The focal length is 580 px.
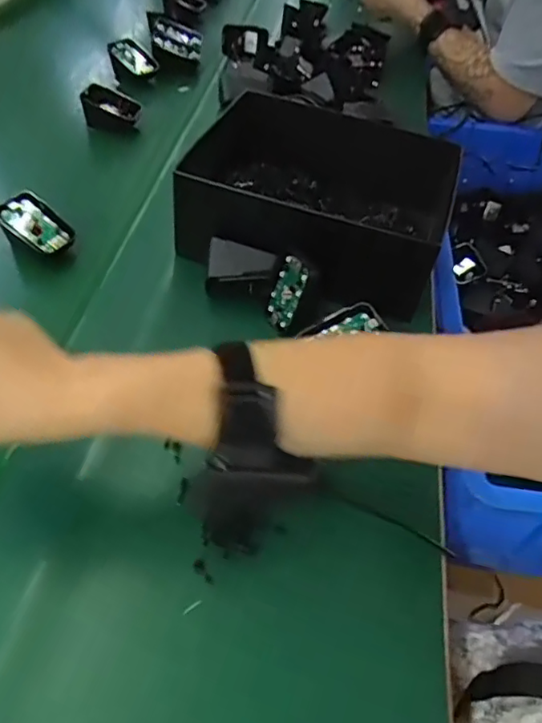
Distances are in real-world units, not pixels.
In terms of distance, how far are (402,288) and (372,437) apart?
188 mm

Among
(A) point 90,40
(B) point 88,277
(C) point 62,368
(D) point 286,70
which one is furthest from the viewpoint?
(A) point 90,40

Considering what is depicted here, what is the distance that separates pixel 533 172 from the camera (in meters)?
0.80

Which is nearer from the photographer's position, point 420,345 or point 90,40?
point 420,345

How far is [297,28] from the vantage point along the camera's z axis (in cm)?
77.9

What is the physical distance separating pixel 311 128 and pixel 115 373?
1.311 feet

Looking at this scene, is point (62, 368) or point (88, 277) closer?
point (62, 368)

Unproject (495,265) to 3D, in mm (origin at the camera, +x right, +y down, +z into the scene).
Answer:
(295, -126, 761)

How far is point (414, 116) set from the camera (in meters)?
0.82

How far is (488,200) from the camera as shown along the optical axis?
0.85 m

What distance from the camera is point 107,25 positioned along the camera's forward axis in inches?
59.63

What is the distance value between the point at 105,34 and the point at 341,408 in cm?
158.0

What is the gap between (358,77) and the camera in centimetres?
76.8

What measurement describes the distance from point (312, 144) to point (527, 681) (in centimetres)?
50.6

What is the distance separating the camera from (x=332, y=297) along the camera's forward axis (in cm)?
50.8

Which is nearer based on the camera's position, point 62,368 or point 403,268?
point 62,368

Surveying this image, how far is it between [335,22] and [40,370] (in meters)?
1.06

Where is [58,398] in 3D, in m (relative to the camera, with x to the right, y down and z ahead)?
(-0.110, 0.019, 0.300)

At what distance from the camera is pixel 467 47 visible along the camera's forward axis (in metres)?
0.78

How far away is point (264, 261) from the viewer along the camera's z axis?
48.9cm

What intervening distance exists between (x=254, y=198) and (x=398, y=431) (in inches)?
9.38

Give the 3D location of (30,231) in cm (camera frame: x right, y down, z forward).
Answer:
(-21.7, -11.8, 52.3)

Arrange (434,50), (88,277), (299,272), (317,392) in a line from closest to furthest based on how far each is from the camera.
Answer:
(317,392) → (299,272) → (88,277) → (434,50)
